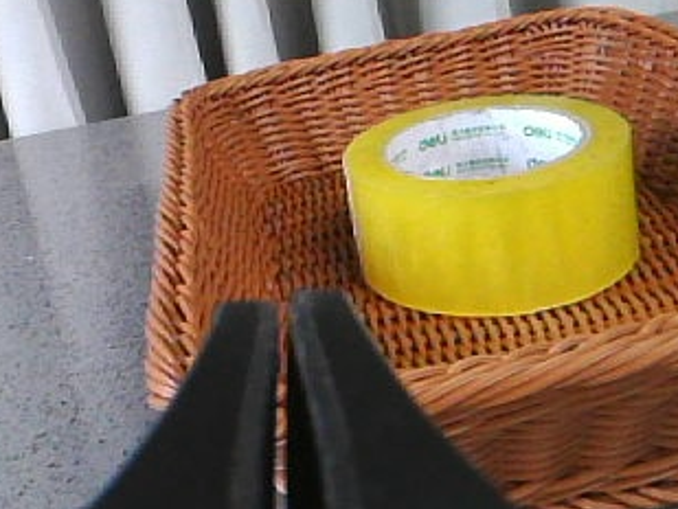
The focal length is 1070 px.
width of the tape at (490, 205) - 10.8 cm
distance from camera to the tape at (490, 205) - 37.9 cm
